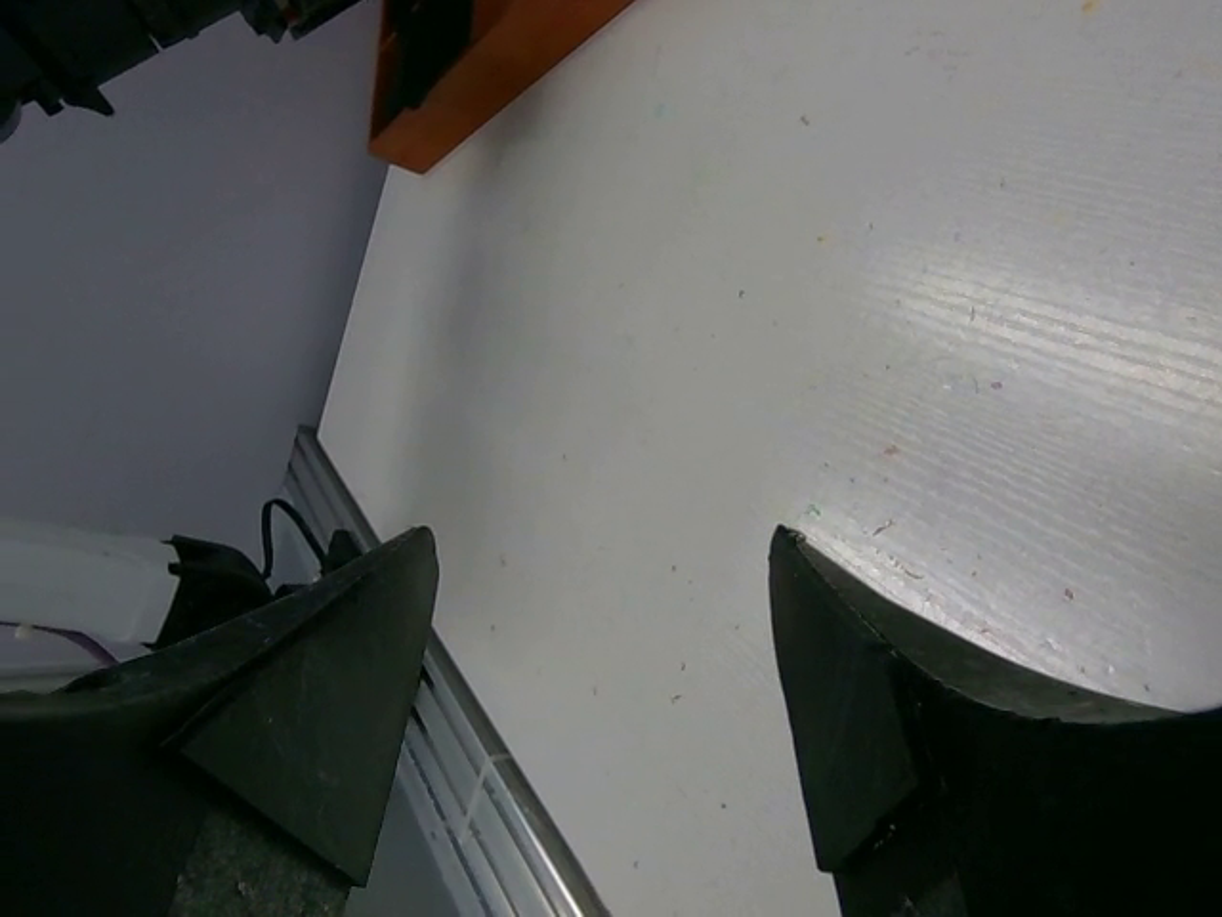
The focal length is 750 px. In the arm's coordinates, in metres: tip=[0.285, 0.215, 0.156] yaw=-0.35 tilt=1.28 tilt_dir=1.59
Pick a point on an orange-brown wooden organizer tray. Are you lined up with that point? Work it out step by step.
Orange-brown wooden organizer tray: pixel (520, 37)
Going straight down, the gripper lands at: (965, 578)
Error right in the image ≈ -0.222 m
Error up in the image ≈ 0.340 m
Image right, in the arm's axes = (cos(yaw), sin(yaw)) = (cos(-0.35), sin(-0.35)) = (0.939, -0.343)
Image up, in the arm's axes = (-sin(yaw), cos(yaw)) = (0.343, 0.939)
Move = error right * image right + error up * image up = -0.222 * (0.939, -0.343) + 0.340 * (0.343, 0.939) = (-0.092, 0.395) m
New position = tip + move = (0.285, 0.215) + (-0.092, 0.395) = (0.193, 0.610) m
Length of the move = sqrt((-0.092)^2 + 0.395^2) = 0.406 m
Lined up (within 0.02 m)? 0.406 >= 0.02, so no
